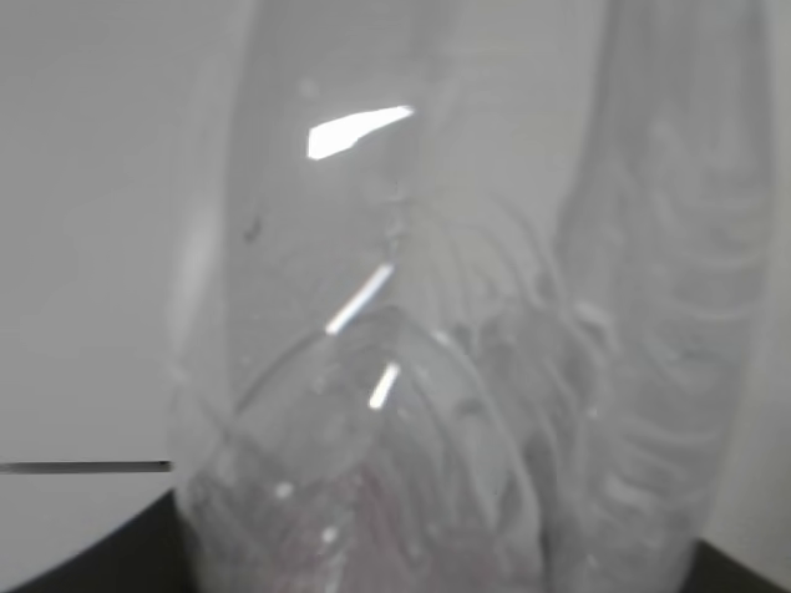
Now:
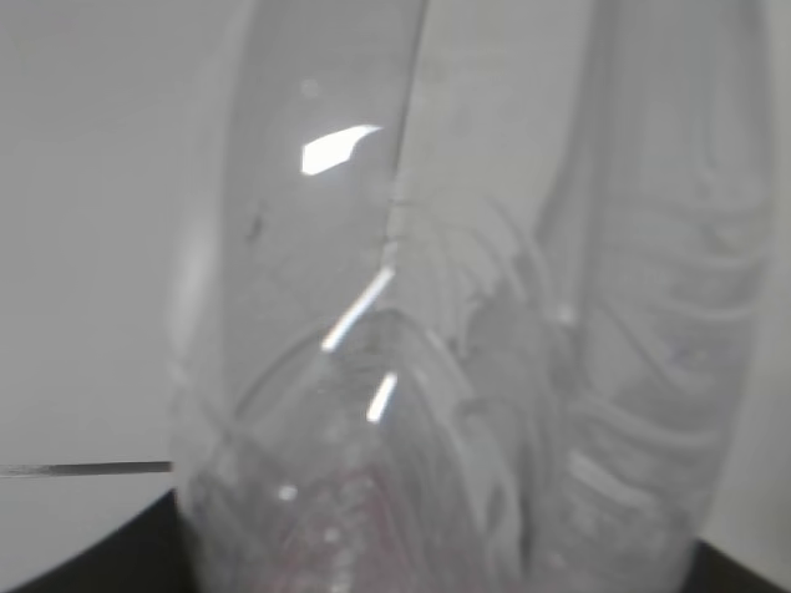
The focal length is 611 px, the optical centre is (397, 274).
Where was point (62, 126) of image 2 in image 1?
[38, 119]
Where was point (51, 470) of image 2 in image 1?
[14, 469]
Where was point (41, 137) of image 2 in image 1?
[16, 129]
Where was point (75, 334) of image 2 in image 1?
[43, 331]
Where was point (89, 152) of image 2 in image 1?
[64, 146]
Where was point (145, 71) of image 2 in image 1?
[125, 67]
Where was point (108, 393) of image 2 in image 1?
[76, 392]
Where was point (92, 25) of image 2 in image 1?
[73, 18]
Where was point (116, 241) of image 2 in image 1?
[89, 237]
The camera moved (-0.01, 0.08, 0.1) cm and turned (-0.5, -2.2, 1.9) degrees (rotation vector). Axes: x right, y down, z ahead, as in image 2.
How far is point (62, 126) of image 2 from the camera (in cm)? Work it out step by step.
In image 1: (38, 119)
Lens distortion: small
With the camera's turn undone = (38, 119) rotated by (0.5, 2.2, -1.9) degrees = (63, 128)
Disparity in y = 128 - 126 = 2 px, too small to triangulate
Depth ≈ 37.2 cm
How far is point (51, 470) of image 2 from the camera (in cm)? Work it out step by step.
In image 1: (14, 469)
Lens distortion: small
With the camera's turn undone = (14, 469) rotated by (0.5, 2.2, -1.9) degrees = (53, 471)
Disparity in x = 53 - 51 = 2 px, too small to triangulate
Depth ≈ 35.4 cm
